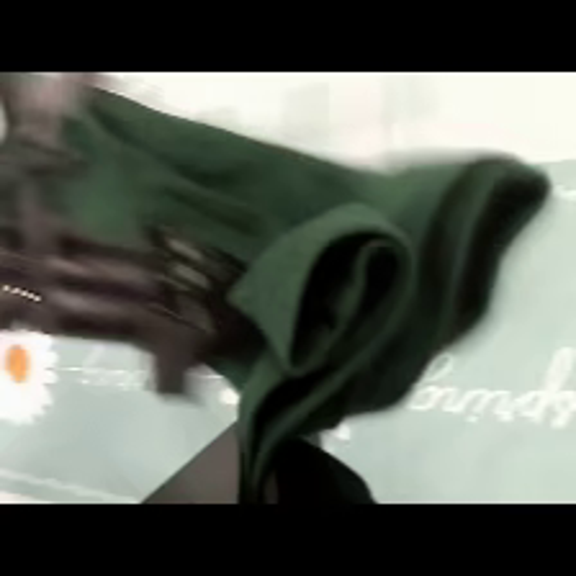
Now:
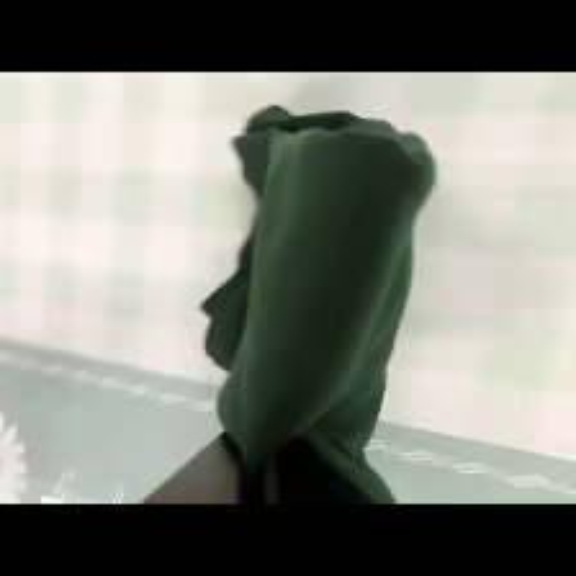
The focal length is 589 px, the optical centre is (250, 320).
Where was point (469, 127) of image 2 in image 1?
out of view
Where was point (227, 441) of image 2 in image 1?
on the gripper
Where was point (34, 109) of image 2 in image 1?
out of view
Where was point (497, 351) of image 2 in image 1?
out of view
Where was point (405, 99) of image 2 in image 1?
out of view
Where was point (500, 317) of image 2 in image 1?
out of view
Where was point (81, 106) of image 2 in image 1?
out of view
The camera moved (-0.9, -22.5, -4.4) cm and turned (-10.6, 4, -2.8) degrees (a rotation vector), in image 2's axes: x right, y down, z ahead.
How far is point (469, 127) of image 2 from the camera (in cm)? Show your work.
Match in image 1: out of view, so can't triangulate
Depth ≈ 35.5 cm
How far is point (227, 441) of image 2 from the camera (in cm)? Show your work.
Match in image 1: it moves with the camera, so can't triangulate
Depth ≈ 17.2 cm
